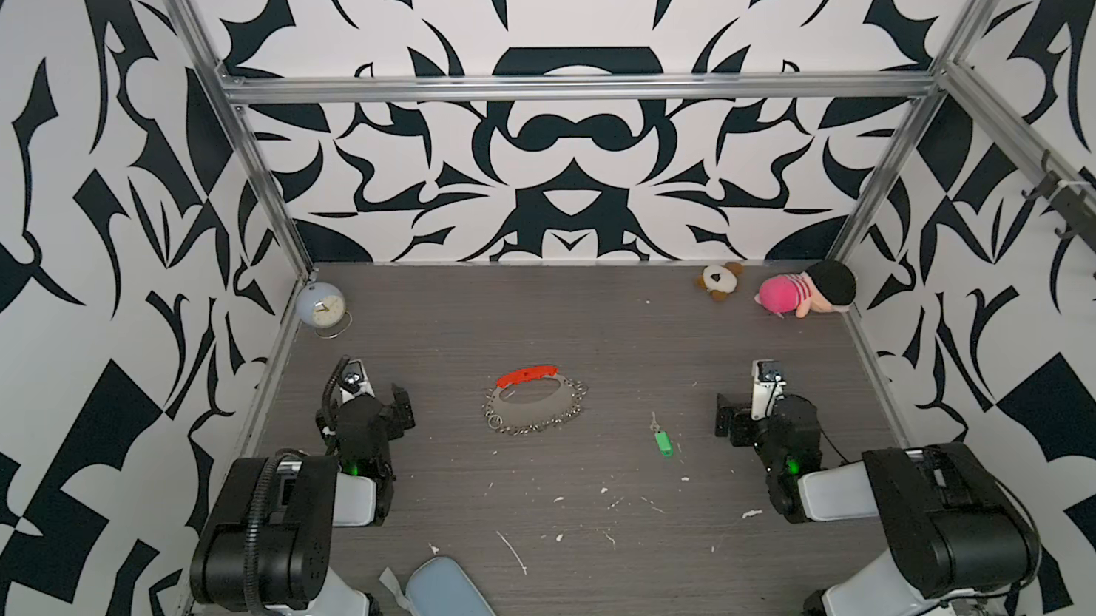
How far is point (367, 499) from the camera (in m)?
0.682
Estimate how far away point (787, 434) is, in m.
0.758
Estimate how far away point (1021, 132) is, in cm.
78.5
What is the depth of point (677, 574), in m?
0.835
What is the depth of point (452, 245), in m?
1.251
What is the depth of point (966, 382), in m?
0.902
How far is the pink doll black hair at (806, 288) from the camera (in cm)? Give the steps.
Edge pixels: (755, 293), (857, 283)
Physical size ≈ 19.7 cm
Size in the image = √((857 − 755)² + (293 − 283)²) = 102 px
Focal length ≈ 560 px
Depth = focal length × physical size ÷ size in the image = 560 × 19.7 ÷ 102 = 108.2 cm
